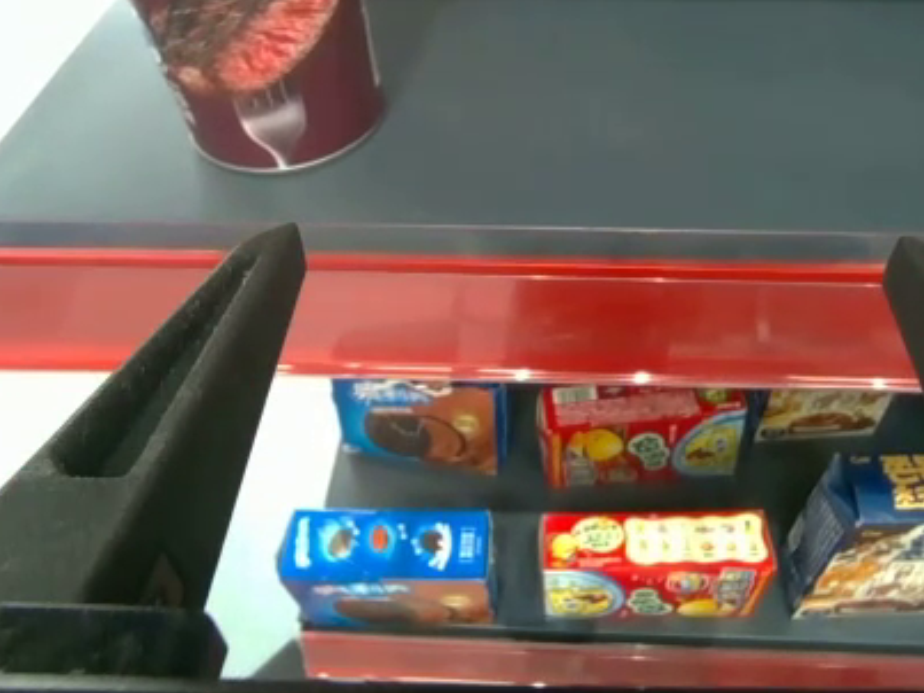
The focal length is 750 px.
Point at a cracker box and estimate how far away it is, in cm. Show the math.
Position in the image: (638, 563)
Endpoints: (542, 566), (776, 562)
Apparent span = sqrt((776 - 542)**2 + (566 - 562)**2) = 234 px
Physical span ~ 14.9 cm
Distance = focal length * physical span / apparent span = 750 * 14.9 / 234 = 47.8 cm
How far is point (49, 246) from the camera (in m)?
0.221
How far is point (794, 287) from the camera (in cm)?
20.9
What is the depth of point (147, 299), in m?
0.220
